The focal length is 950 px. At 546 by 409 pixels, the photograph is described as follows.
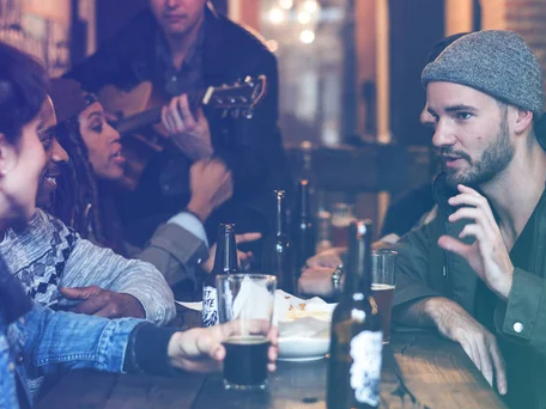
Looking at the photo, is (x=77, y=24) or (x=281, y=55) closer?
(x=77, y=24)

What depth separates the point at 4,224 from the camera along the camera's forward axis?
186 cm

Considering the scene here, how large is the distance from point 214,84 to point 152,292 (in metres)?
1.81

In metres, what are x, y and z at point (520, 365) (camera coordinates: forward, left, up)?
(2.36, -0.62, -0.40)

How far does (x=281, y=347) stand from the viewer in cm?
182

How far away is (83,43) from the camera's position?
592cm

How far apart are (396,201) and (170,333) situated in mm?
2029

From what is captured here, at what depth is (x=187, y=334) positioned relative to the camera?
1.71 meters

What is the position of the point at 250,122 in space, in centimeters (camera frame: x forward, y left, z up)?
(390, 9, 34)

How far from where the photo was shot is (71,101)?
326cm

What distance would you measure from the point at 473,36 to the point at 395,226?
49.0 inches

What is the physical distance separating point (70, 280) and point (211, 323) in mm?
494

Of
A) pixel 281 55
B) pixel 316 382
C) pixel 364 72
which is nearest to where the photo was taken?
pixel 316 382

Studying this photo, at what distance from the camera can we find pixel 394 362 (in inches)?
73.6

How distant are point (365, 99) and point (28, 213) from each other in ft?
32.3

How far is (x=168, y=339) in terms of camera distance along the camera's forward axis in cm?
174

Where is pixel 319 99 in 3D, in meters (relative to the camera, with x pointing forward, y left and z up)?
(17.92, -0.87, 1.98)

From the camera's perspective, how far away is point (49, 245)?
7.42ft

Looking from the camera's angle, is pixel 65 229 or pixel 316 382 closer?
pixel 316 382

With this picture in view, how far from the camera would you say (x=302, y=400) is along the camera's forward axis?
1566mm

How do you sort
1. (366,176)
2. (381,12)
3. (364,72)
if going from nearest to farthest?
(366,176), (381,12), (364,72)

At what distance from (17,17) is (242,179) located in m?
1.95

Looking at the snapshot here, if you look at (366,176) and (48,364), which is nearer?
(48,364)
